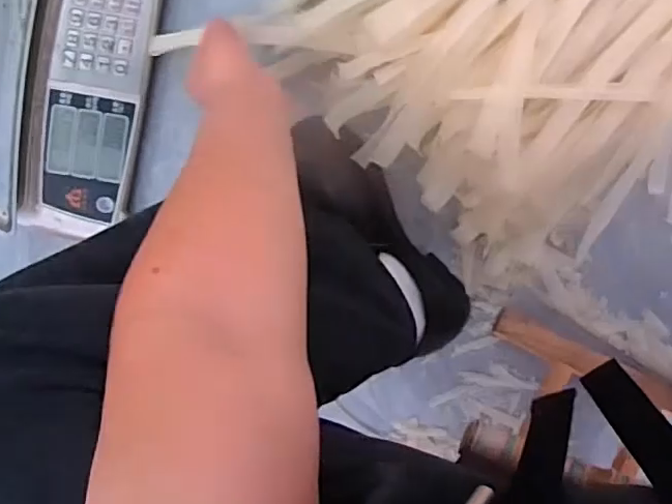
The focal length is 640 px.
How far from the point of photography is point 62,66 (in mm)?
599

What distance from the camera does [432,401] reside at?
0.684 metres

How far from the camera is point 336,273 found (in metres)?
0.485

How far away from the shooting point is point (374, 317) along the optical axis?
50.0 cm

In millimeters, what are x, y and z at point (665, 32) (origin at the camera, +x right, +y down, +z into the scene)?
(267, -183, 452)

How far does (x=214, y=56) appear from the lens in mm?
469

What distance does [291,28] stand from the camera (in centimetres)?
53.1

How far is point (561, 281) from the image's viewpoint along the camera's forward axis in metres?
0.589

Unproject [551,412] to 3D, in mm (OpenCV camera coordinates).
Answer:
(134, 107, 387)

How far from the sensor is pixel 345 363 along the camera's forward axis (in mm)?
480

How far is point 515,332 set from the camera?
60.4cm
